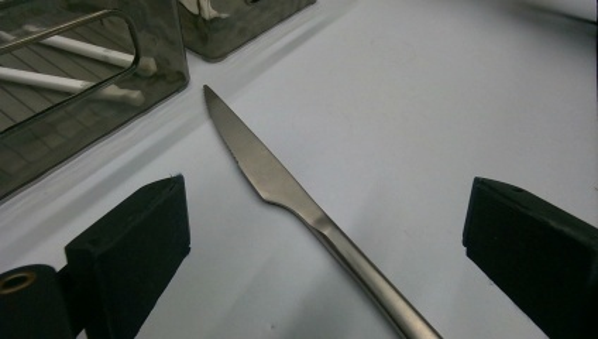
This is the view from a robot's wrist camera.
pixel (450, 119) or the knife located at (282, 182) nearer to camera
the knife located at (282, 182)
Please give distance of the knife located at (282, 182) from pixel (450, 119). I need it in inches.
5 in
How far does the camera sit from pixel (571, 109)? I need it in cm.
25 cm
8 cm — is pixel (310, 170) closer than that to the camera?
no
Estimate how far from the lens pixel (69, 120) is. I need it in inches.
6 in
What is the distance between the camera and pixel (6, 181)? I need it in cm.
14 cm
